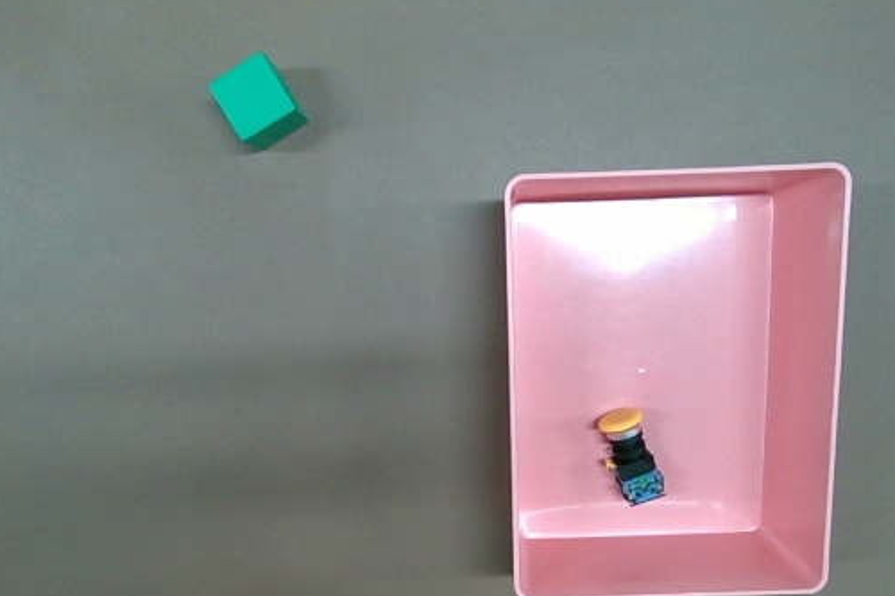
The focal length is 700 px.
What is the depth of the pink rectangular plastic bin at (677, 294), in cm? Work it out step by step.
Real size ≈ 25.4 cm
Edge pixels: (510, 386), (837, 379)
Size in pixels = sqrt((837 - 510)^2 + (386 - 379)^2) = 327 px
Distance from the camera = focal length * real size / size in pixels = 700 * 25.4 / 327 = 54.4 cm
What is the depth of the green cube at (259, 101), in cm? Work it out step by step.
Real size ≈ 4.9 cm
Edge pixels: (230, 120), (285, 86)
Size in pixels = sqrt((285 - 230)^2 + (120 - 86)^2) = 65 px
Distance from the camera = focal length * real size / size in pixels = 700 * 4.9 / 65 = 52.8 cm
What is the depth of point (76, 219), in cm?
58.6
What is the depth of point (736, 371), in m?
0.60
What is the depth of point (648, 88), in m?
0.56
